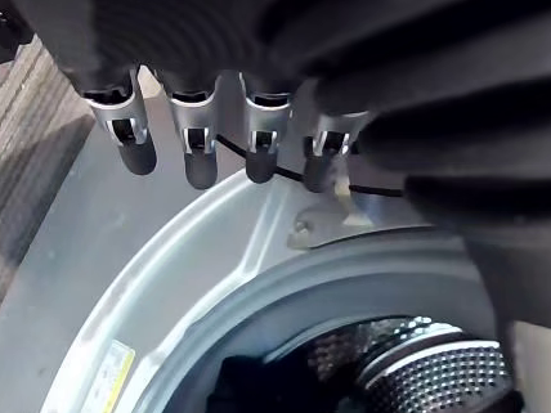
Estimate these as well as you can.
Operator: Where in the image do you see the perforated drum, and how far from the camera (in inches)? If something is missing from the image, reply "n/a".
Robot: x=434, y=385, 23.3 inches
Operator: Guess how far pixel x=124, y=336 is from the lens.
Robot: 10.9 inches
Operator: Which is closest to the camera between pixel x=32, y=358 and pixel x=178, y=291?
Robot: pixel x=178, y=291
